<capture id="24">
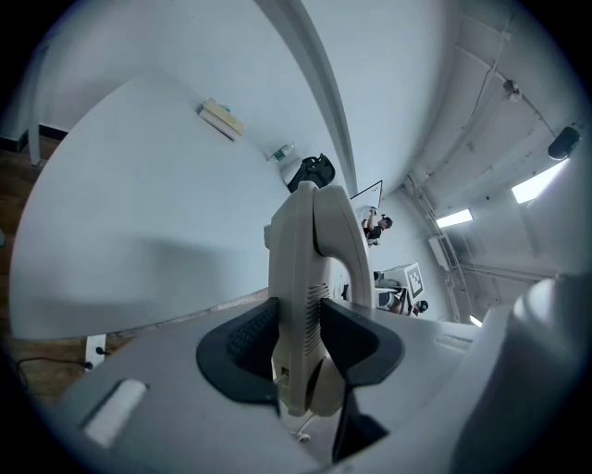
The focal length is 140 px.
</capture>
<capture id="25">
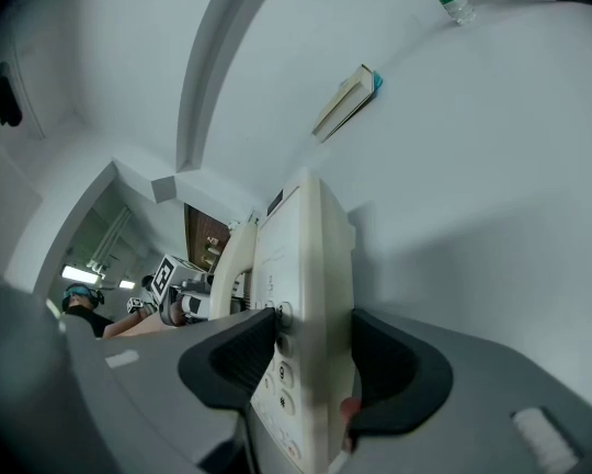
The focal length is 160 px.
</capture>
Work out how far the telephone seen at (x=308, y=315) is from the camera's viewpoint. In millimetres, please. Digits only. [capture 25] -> 81
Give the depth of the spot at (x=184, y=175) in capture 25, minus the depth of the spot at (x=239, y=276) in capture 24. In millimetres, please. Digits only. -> 1009
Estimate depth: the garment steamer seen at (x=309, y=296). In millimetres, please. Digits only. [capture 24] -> 105
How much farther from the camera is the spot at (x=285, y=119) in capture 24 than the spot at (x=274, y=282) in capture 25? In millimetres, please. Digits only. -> 869
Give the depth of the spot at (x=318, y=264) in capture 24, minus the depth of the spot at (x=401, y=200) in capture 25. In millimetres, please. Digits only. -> -31
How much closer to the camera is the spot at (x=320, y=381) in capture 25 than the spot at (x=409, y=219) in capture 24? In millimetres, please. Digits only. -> 3503
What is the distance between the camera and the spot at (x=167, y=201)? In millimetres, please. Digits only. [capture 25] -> 1821
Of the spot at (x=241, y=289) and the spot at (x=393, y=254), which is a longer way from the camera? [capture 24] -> spot at (x=393, y=254)
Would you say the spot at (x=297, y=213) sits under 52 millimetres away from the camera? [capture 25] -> Nope
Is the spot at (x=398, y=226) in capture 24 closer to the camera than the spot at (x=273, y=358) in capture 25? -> Nope
